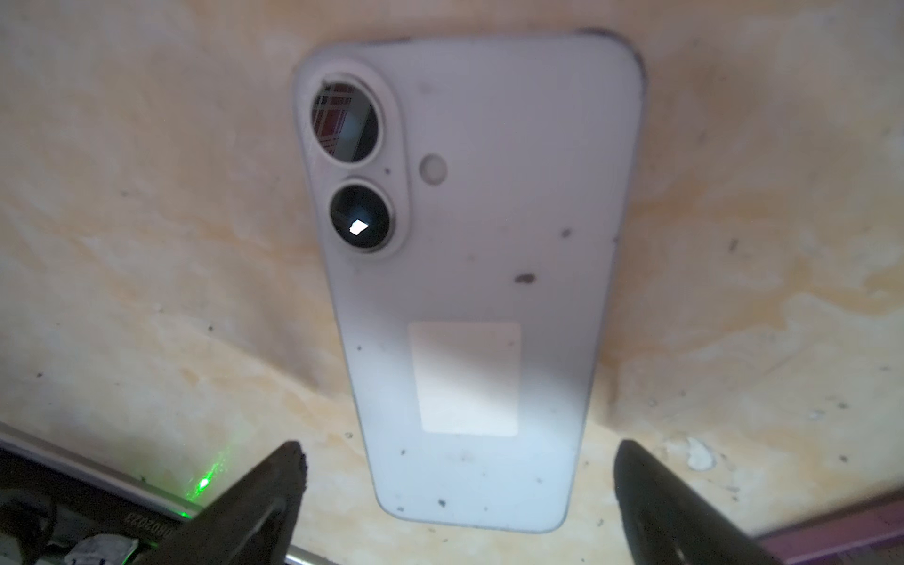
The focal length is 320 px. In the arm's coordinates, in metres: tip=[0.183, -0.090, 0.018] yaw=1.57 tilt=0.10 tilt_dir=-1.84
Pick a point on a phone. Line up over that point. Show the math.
Phone: pixel (469, 142)
Where the gripper would land: (458, 438)
Offset right in the image: about 0.002 m
Offset up in the image: about 0.082 m
Image right, in the arm's axes = (cos(yaw), sin(yaw)) = (cos(1.57), sin(1.57)) = (0.001, 1.000)
Image up, in the arm's axes = (-sin(yaw), cos(yaw)) = (-1.000, 0.001)
Move = offset right * image right + offset up * image up = 0.002 * (0.001, 1.000) + 0.082 * (-1.000, 0.001) = (-0.082, 0.002) m
Goal = tip + move = (0.183, -0.090) + (-0.082, 0.002) = (0.101, -0.088) m
Distance to move = sqrt((-0.082)^2 + 0.002^2) = 0.082 m
Lined up already (within 0.02 m)? 0.082 >= 0.02, so no
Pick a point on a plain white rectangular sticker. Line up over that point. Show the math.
Plain white rectangular sticker: pixel (466, 356)
Where the gripper would land: (458, 438)
Offset right in the image: about 0.002 m
Offset up in the image: about 0.031 m
Image right, in the arm's axes = (cos(yaw), sin(yaw)) = (cos(1.57), sin(1.57)) = (0.001, 1.000)
Image up, in the arm's axes = (-sin(yaw), cos(yaw)) = (-1.000, 0.001)
Move = offset right * image right + offset up * image up = 0.002 * (0.001, 1.000) + 0.031 * (-1.000, 0.001) = (-0.031, 0.002) m
Goal = tip + move = (0.183, -0.090) + (-0.031, 0.002) = (0.152, -0.088) m
Distance to move = sqrt((-0.031)^2 + 0.002^2) = 0.031 m
Lined up already (within 0.02 m)? 0.031 >= 0.02, so no
